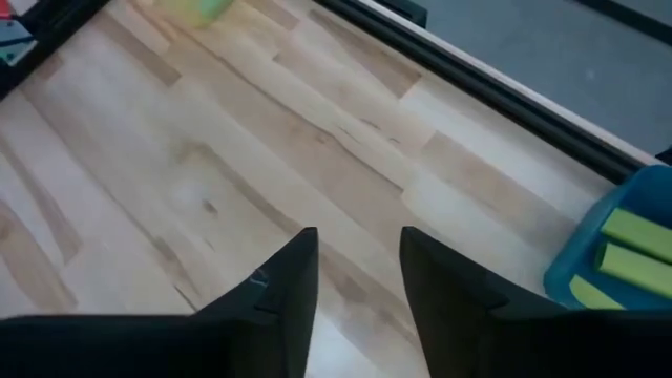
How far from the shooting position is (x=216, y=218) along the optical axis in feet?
1.23

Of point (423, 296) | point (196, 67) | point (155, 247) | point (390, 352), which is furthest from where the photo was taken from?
point (196, 67)

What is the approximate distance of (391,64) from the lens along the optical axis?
1.293 ft

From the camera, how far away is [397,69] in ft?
1.28

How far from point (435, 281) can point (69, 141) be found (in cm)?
52.3

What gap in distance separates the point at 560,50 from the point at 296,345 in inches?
61.22

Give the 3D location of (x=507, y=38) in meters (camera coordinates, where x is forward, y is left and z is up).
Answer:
(1.310, -0.669, 0.574)

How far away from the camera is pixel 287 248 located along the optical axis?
0.289ft

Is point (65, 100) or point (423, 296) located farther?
point (65, 100)

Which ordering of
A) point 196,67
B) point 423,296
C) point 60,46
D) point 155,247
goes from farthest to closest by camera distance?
point 60,46
point 196,67
point 155,247
point 423,296

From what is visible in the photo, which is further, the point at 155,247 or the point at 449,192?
the point at 155,247

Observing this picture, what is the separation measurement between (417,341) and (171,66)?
44.0 cm

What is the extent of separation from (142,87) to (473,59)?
16.25 inches

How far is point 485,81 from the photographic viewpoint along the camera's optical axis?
35.1 centimetres

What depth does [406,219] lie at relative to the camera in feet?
1.11

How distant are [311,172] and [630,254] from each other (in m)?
0.30

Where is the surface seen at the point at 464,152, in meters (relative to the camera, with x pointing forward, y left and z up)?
(0.349, -0.133, 0.035)

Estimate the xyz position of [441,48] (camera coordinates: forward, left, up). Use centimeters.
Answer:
(37.0, -11.6, 15.0)

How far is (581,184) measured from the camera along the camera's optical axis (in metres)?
0.32

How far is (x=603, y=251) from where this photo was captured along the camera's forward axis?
29.2 centimetres

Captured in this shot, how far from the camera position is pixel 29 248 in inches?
15.82

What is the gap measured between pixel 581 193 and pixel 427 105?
0.17 meters

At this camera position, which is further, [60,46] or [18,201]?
[60,46]
